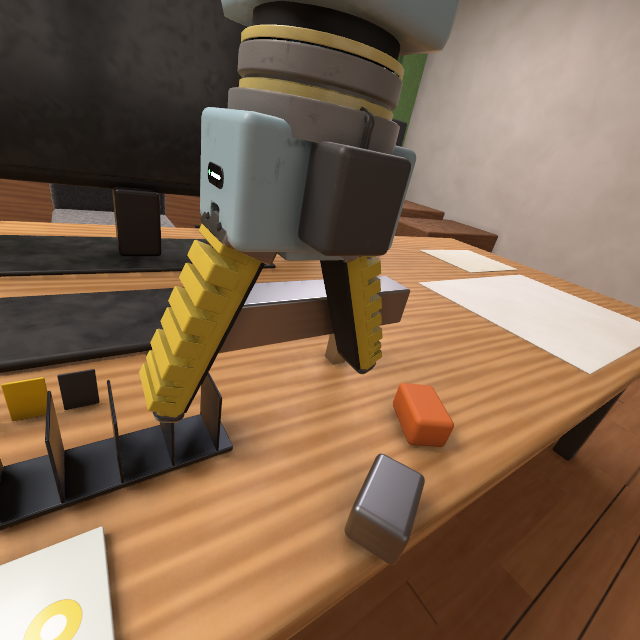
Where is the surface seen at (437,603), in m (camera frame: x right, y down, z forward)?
(0.345, 0.832, 0.979)

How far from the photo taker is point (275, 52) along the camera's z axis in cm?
10.6

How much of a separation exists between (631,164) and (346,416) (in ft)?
12.755

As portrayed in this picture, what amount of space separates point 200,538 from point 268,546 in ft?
0.218

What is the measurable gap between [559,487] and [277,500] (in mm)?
1633

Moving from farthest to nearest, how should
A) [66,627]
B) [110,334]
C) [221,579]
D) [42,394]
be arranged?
1. [110,334]
2. [42,394]
3. [221,579]
4. [66,627]

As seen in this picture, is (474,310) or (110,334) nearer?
(110,334)

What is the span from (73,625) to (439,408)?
0.445 meters

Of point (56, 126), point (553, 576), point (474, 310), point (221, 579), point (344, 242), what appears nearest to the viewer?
point (344, 242)

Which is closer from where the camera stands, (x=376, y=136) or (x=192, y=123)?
(x=376, y=136)

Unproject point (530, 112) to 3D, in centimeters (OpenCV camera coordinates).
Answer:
(220.1, -216.9, 348.8)

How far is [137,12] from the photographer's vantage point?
2.190 ft

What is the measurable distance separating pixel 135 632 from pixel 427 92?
218.02 inches

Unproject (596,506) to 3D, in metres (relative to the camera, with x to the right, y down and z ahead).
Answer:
(1.165, 0.786, 1.406)

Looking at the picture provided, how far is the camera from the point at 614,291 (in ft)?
10.159

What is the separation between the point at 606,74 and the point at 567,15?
74.1 cm

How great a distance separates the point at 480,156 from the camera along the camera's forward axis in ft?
13.008

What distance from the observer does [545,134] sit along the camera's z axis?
3.401m

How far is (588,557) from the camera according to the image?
47.08 inches

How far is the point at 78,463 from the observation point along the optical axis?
0.359 meters

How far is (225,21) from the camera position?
749 millimetres

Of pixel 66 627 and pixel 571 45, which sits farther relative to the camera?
pixel 571 45

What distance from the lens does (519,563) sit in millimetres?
1130
